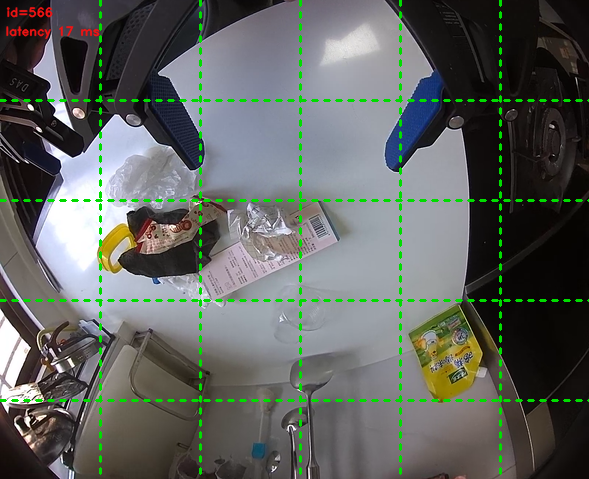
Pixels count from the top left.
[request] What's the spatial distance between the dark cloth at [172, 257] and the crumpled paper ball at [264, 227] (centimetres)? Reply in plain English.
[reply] Roughly 13.1 centimetres.
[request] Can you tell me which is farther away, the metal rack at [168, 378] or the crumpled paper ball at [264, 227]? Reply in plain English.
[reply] That would be the metal rack.
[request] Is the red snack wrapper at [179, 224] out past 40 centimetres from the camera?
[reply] no
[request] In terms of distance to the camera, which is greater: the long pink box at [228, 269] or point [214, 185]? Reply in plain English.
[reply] Looks like the long pink box at [228, 269].
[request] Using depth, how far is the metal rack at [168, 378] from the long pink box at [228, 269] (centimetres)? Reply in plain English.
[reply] Around 38.7 centimetres.
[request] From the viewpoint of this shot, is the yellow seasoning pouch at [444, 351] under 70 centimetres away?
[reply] yes
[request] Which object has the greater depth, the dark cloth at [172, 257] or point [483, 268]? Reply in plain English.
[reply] Point [483, 268] sits farther back.
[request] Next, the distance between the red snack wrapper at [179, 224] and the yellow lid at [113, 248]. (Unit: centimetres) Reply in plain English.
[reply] It comes to 12.6 centimetres.
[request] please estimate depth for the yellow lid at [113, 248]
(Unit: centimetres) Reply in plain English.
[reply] It's roughly 22.8 centimetres from the lens.
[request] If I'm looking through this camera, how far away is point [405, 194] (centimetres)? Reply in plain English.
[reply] Around 25.1 centimetres.
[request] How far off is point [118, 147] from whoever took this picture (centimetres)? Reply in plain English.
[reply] Close to 21.7 centimetres.
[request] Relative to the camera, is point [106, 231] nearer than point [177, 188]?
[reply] no
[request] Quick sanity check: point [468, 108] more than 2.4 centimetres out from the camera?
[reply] yes
